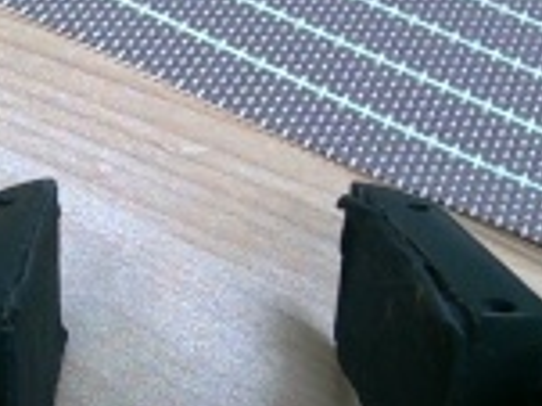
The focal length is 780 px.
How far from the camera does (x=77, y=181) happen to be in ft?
0.396

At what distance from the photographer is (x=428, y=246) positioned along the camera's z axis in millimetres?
84

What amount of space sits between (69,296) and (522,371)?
63mm

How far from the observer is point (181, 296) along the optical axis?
11.4cm

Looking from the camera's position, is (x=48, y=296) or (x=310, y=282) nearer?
(x=48, y=296)

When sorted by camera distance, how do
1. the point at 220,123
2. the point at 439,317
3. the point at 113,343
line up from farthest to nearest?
the point at 220,123 → the point at 113,343 → the point at 439,317

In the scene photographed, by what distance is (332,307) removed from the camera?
11.9 cm

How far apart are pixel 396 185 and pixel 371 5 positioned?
0.041 meters

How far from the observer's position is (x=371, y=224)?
0.092 meters

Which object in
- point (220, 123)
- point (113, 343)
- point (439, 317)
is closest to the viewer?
point (439, 317)

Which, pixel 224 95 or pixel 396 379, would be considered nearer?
pixel 396 379

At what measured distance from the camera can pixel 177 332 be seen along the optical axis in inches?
4.38

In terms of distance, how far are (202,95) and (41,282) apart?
0.061m

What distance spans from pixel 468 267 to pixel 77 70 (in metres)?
0.079

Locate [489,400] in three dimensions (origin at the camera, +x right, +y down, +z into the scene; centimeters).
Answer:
(1.9, 1.8, 7.4)

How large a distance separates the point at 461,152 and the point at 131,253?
0.195 ft

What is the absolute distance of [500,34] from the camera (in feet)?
0.512

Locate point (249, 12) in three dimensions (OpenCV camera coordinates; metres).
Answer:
(-0.005, -0.035, 0.147)

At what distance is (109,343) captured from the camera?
0.108 m

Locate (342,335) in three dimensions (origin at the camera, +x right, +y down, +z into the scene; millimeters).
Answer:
(10, 19, 113)

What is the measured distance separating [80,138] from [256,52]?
3.7 cm

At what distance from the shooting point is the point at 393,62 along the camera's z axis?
0.481 feet

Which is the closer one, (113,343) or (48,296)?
(48,296)
